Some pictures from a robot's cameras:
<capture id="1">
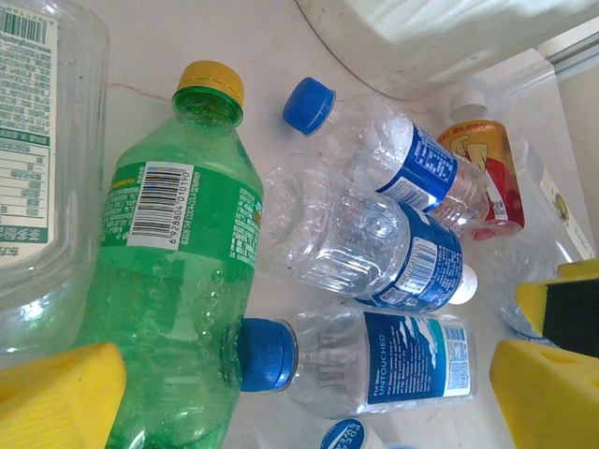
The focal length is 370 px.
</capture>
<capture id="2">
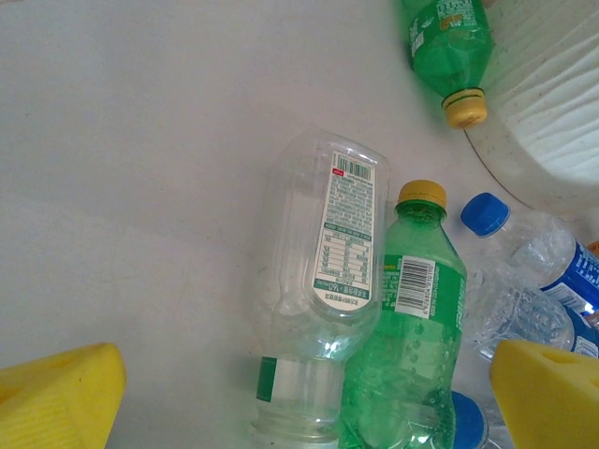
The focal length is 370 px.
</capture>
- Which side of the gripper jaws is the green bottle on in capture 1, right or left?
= left
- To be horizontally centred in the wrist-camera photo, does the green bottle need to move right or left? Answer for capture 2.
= left
